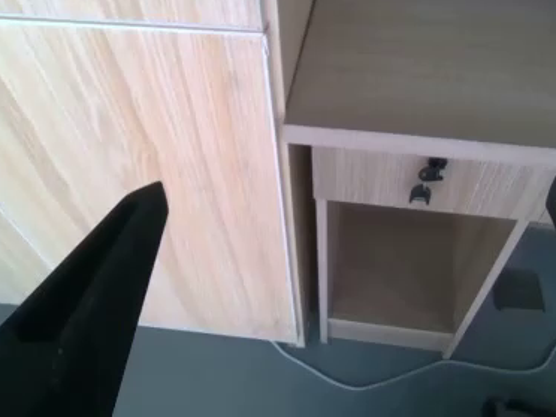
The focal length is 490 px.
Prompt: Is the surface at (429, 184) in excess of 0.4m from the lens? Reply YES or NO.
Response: YES.

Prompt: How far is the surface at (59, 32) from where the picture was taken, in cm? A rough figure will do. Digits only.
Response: 50

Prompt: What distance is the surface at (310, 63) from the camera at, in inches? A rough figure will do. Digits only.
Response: 24

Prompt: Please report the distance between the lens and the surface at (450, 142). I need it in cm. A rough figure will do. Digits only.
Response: 52

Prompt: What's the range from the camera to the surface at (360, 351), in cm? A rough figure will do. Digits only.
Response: 112

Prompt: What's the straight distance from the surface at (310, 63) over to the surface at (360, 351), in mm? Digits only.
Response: 743

